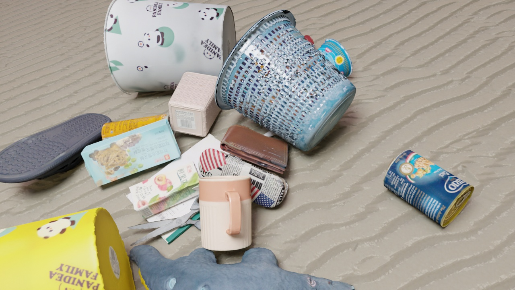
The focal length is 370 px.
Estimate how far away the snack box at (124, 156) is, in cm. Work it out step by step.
Endpoints: (85, 168), (174, 135)
Real size ≈ 18.8 cm
Size in the image = √((174 - 85)² + (168 - 135)²) = 95 px
Distance from the camera = focal length · real size / size in the image = 370 · 18.8 / 95 = 73.2 cm
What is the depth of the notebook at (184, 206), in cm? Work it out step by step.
Endpoints: (219, 140), (133, 244)
Real size ≈ 25.6 cm
Size in the image = √((219 - 133)² + (244 - 140)²) = 135 px
Distance from the camera = focal length · real size / size in the image = 370 · 25.6 / 135 = 70.2 cm
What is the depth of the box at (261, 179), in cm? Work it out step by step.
Endpoints: (198, 159), (285, 197)
Real size ≈ 16.4 cm
Size in the image = √((285 - 198)² + (197 - 159)²) = 95 px
Distance from the camera = focal length · real size / size in the image = 370 · 16.4 / 95 = 63.9 cm
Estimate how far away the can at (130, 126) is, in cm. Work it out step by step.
Endpoints: (101, 136), (166, 114)
Real size ≈ 14.7 cm
Size in the image = √((166 - 101)² + (136 - 114)²) = 69 px
Distance from the camera = focal length · real size / size in the image = 370 · 14.7 / 69 = 78.8 cm
